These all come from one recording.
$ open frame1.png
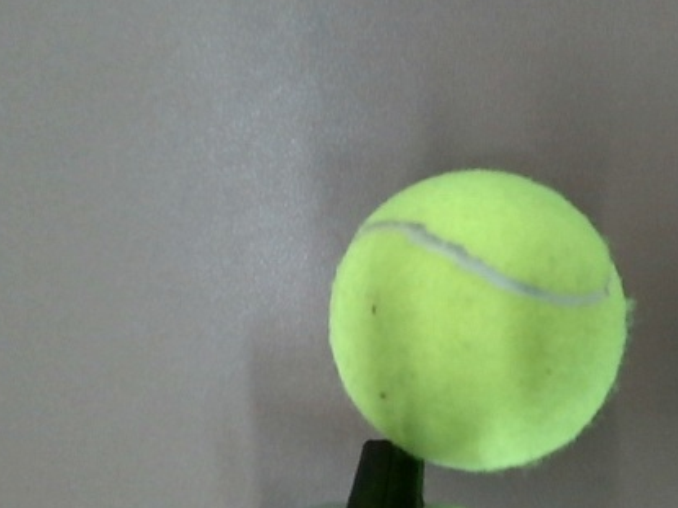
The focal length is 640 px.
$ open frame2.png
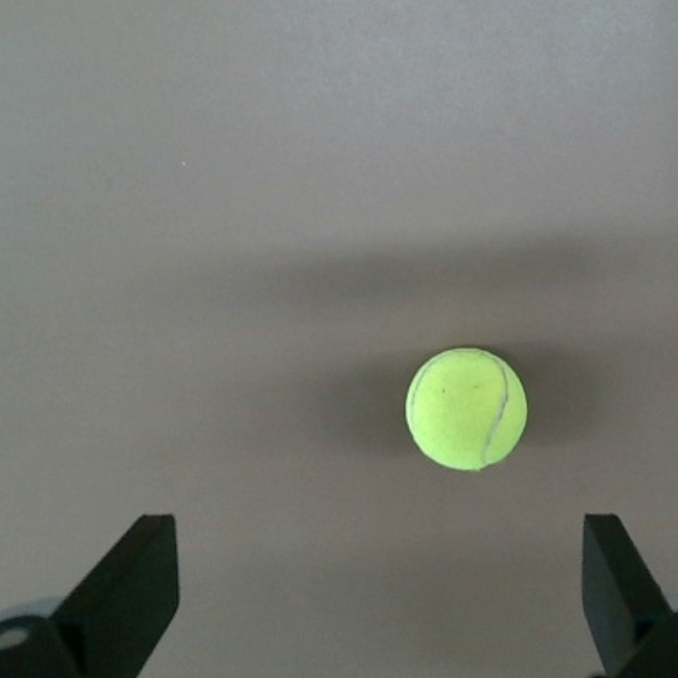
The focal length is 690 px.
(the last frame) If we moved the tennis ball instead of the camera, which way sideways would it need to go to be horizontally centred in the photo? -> left
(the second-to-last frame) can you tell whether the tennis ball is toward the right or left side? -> right
